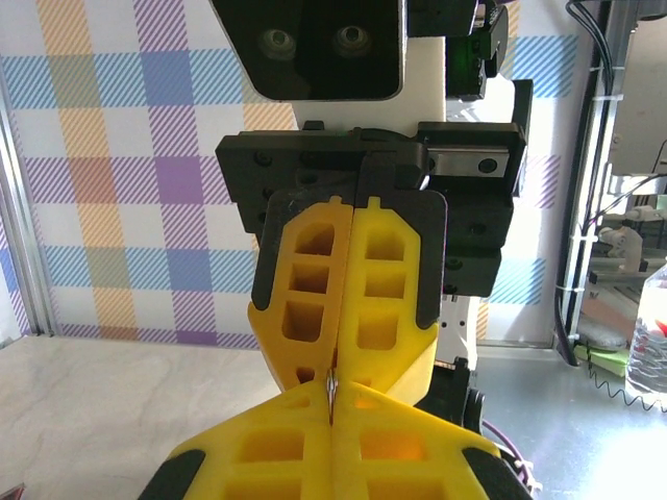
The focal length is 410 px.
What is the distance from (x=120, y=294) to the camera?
84.3cm

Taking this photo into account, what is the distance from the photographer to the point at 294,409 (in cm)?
7.8

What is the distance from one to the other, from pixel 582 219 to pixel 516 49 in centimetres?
28.1

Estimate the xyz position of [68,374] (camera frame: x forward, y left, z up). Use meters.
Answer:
(0.671, 0.429, -0.204)

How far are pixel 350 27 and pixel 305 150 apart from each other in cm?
4.2

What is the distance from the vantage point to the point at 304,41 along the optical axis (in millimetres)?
100

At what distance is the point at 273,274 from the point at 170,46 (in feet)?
2.356

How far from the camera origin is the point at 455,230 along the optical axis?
14.8 centimetres

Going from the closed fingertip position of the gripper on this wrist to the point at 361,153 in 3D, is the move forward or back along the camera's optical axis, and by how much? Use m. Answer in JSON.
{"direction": "forward", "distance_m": 0.035}

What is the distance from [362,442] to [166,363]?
27.97 inches

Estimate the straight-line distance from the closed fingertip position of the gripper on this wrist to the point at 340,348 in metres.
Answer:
0.014

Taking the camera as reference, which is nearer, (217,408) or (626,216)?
(217,408)

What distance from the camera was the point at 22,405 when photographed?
595 mm

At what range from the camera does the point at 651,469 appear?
470 mm

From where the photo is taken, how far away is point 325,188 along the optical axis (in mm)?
123

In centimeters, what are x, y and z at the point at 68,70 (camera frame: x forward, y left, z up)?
(72.1, 46.2, 32.3)

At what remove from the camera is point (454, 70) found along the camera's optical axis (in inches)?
8.58

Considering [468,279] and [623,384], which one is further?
[623,384]

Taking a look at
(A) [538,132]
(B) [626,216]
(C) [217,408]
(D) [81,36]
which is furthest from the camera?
(B) [626,216]

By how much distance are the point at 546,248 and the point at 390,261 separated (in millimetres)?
686

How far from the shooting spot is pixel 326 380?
92 millimetres

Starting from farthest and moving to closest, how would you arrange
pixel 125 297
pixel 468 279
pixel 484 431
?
pixel 125 297 > pixel 484 431 > pixel 468 279

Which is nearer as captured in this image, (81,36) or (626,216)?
(81,36)

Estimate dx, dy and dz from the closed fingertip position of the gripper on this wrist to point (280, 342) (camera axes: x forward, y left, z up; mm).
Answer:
(11, 13, 12)

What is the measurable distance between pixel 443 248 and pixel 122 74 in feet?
2.562

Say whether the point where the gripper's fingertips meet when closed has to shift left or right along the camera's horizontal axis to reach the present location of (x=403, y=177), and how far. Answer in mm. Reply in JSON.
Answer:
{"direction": "right", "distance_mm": 21}

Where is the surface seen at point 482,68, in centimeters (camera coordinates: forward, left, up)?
(21.8, -8.3, 9.8)
